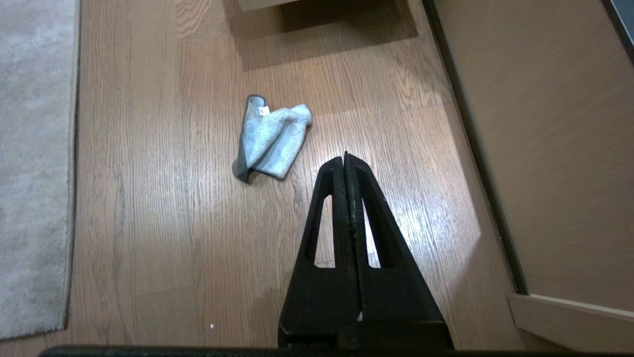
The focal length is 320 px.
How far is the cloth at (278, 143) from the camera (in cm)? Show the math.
Physical size ~ 12.6 cm
Edge pixels: (241, 135), (300, 148)
Size in pixels = sqrt((300 - 241)**2 + (148 - 135)**2) = 60 px
Distance = focal length * physical size / size in pixels = 320 * 12.6 / 60 = 67.2 cm
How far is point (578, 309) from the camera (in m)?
0.42
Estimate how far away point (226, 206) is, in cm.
68.7
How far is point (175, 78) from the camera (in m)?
0.79
